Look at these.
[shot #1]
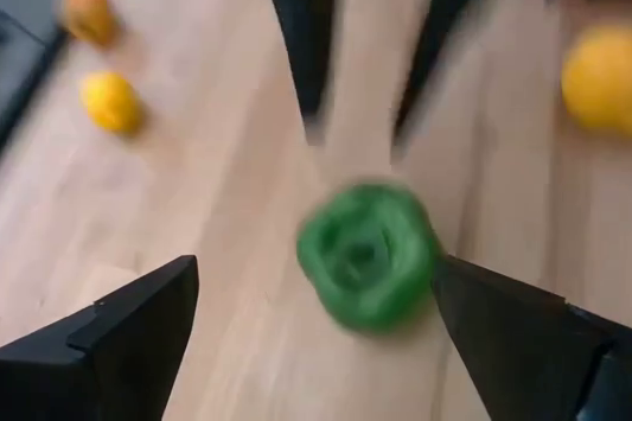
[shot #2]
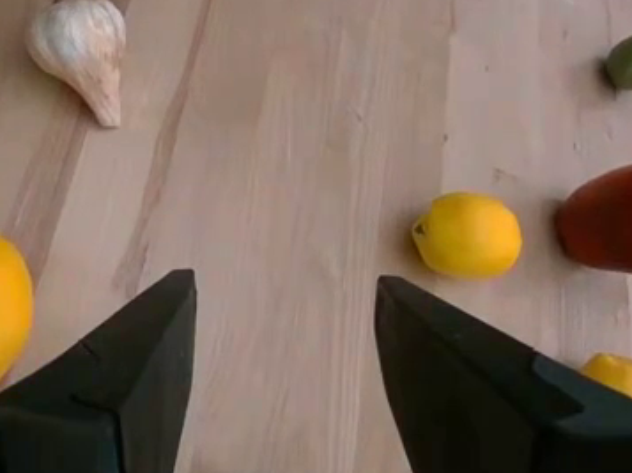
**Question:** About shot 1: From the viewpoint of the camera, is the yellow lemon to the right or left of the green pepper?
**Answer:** Right

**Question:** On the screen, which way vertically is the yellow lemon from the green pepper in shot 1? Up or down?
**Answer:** Up

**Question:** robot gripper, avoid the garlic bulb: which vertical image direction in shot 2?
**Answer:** Down

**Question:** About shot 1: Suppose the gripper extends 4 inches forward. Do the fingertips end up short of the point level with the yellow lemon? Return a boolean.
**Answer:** True

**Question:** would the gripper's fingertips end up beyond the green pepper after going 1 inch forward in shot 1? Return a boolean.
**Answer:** False

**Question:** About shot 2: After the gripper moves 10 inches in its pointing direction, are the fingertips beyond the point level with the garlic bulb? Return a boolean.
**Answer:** True

